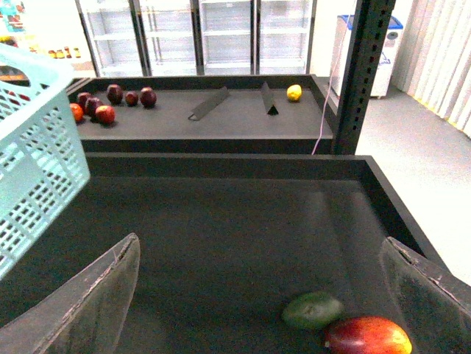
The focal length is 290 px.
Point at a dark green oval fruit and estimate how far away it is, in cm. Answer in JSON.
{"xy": [313, 309], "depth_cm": 46.7}
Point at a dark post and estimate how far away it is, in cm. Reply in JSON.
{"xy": [365, 74], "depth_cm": 71.5}
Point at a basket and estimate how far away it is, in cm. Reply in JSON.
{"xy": [36, 169], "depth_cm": 34.1}
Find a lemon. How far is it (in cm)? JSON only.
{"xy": [294, 93], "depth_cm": 138.0}
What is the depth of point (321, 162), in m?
0.830
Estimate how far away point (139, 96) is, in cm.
146.1
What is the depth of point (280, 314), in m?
0.506
